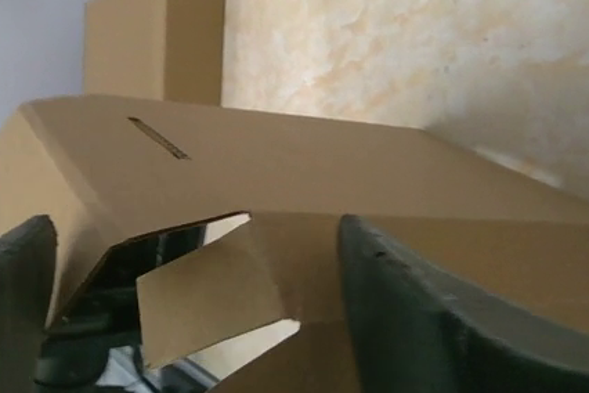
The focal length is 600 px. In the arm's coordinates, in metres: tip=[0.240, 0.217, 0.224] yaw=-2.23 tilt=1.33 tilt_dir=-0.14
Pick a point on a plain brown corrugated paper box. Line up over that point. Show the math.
Plain brown corrugated paper box: at (132, 166)
Where the gripper would land: (441, 224)
Offset right in the image: about -0.026 m
Offset up in the image: about 0.016 m
Image right, in the arm's axes = (cos(yaw), sin(yaw)) = (cos(-2.23), sin(-2.23)) = (-0.612, -0.790)
Image up, in the arm's axes = (-sin(yaw), cos(yaw)) = (0.790, -0.612)
Move = offset right * image right + offset up * image up = -0.026 * (-0.612, -0.790) + 0.016 * (0.790, -0.612) = (0.029, 0.011) m
New position = tip + move = (0.240, 0.217) + (0.029, 0.011) = (0.269, 0.228) m
Distance to move = sqrt(0.029^2 + 0.011^2) = 0.031 m
Already lined up (within 0.02 m)? 0.031 >= 0.02, so no
